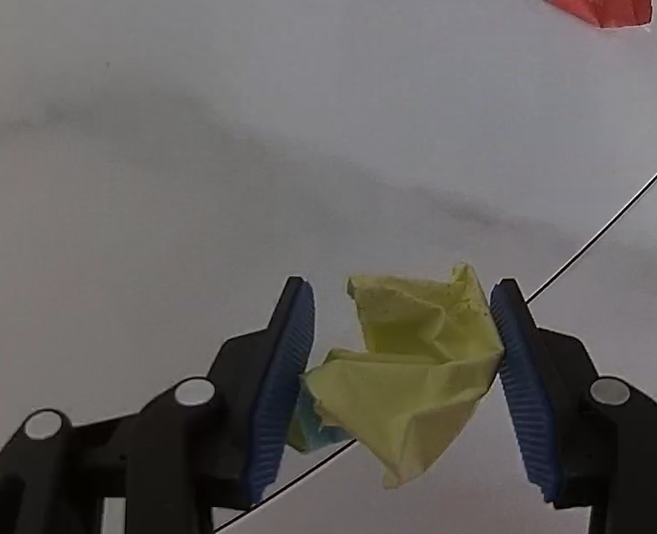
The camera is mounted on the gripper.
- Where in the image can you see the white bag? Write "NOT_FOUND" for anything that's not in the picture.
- NOT_FOUND
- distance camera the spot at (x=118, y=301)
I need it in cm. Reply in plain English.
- The depth of the spot at (x=118, y=301) is 18.9 cm.
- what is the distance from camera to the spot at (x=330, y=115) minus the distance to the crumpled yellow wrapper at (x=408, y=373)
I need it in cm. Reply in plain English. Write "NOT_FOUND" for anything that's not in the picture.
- The distance from the camera to the spot at (x=330, y=115) exceeds that to the crumpled yellow wrapper at (x=408, y=373) by 11.0 cm.
